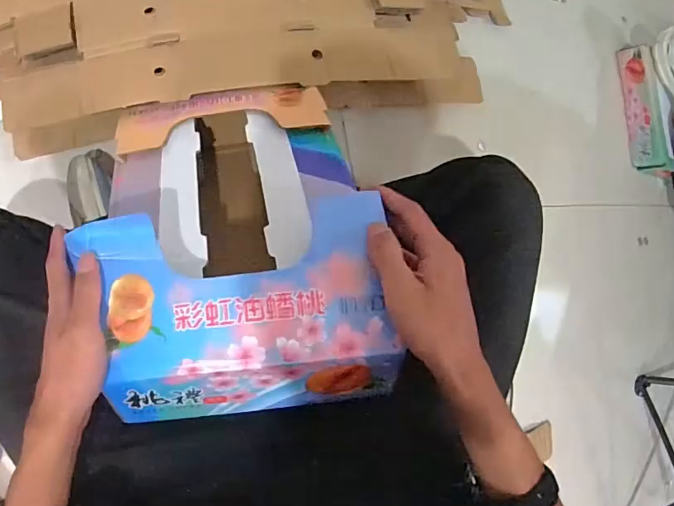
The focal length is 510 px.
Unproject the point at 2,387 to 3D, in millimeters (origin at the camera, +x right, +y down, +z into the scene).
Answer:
(-319, 121, 399)

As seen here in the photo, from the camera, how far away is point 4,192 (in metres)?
0.622

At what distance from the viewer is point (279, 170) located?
511 mm

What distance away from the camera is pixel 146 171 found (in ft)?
1.706

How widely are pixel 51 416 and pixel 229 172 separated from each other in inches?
16.33

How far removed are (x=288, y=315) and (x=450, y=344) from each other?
0.400 feet

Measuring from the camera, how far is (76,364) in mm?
318

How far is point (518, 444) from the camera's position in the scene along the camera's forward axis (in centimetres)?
34.3

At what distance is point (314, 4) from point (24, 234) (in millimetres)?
476

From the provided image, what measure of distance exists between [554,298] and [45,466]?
84.6 cm

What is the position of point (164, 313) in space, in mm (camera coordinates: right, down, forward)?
(-130, 45, 365)

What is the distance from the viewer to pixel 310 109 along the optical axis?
0.572 metres

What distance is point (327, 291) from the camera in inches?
15.31

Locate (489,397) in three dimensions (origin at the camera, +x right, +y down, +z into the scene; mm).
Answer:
(114, 97, 347)

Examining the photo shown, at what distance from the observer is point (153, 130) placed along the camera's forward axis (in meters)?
0.556

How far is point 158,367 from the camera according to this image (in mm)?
354

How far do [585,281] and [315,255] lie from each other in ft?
2.306
